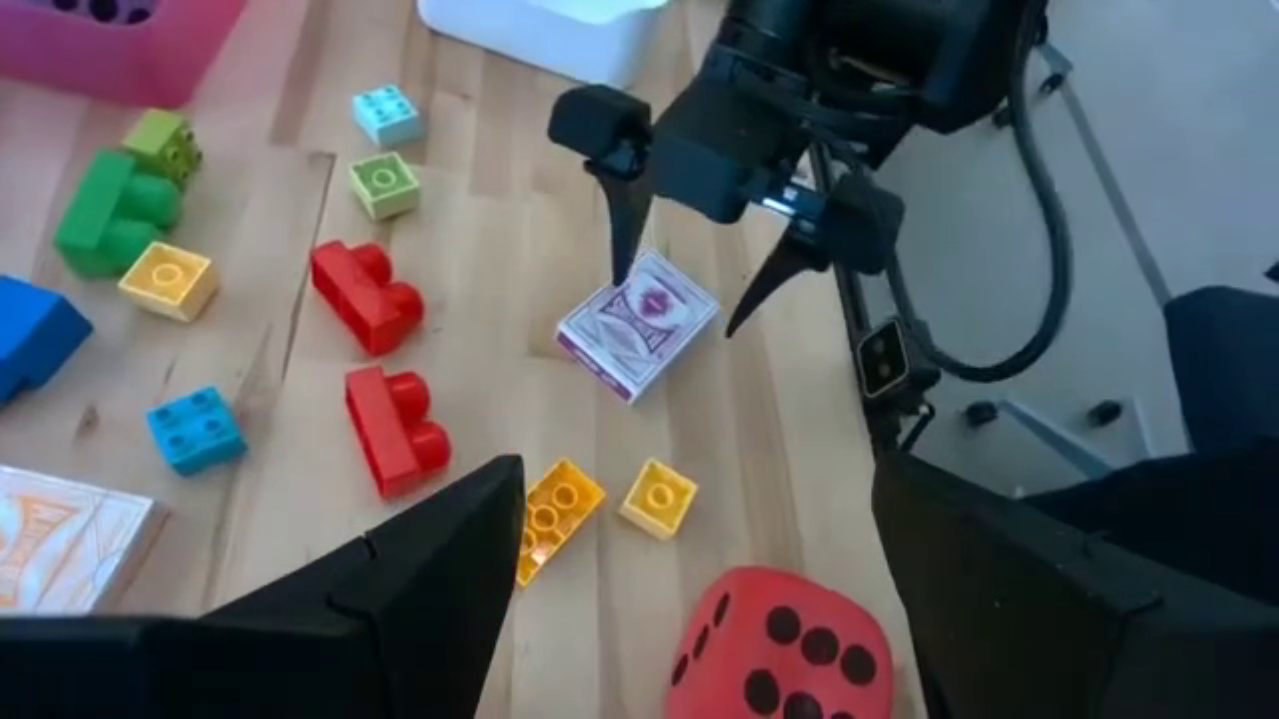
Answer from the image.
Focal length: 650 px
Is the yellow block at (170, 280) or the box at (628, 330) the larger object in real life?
The box
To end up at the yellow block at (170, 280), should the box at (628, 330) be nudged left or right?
Left
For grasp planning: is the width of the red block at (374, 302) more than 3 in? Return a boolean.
False
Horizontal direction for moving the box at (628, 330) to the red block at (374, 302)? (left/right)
Left
